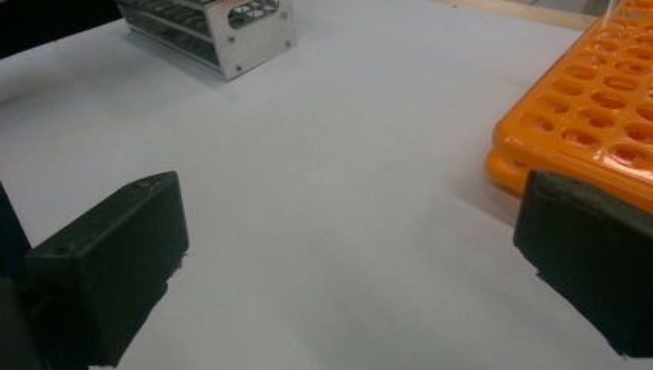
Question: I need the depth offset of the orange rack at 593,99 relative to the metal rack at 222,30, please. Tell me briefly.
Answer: I'd say -0.114 meters.

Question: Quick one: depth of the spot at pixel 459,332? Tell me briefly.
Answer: 0.161 meters.

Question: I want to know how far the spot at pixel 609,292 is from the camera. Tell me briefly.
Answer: I'd say 0.063 meters.

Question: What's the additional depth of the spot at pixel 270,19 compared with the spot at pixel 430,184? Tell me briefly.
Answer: 0.121 meters more distance.

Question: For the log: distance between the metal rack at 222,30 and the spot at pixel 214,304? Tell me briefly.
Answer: 0.255 meters

